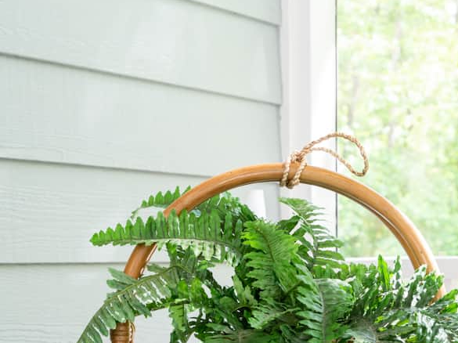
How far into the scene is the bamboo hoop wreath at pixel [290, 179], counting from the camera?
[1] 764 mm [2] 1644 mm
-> [2]
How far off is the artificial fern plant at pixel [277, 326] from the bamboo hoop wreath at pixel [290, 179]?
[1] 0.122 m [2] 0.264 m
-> [2]
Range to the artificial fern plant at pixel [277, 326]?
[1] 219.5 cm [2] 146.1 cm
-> [2]
